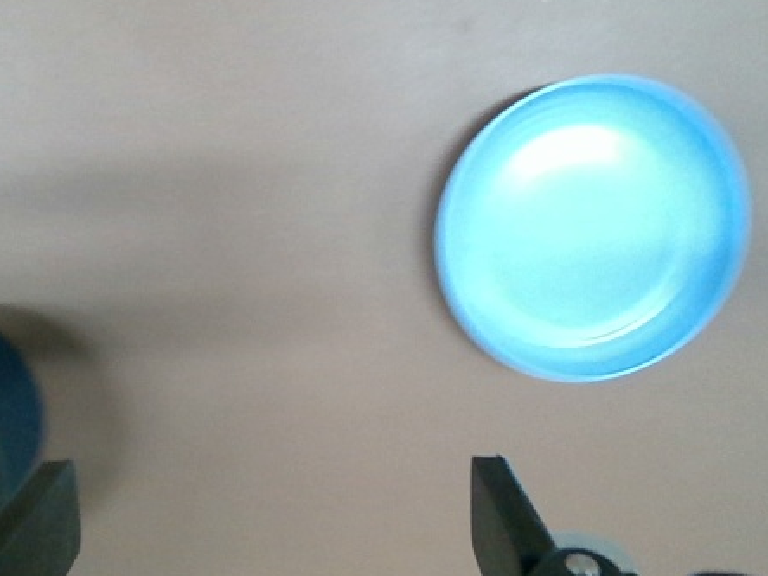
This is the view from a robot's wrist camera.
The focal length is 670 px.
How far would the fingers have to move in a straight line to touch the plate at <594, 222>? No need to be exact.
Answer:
34 centimetres
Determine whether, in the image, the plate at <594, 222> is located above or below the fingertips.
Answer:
above
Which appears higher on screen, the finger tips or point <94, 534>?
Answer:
the finger tips
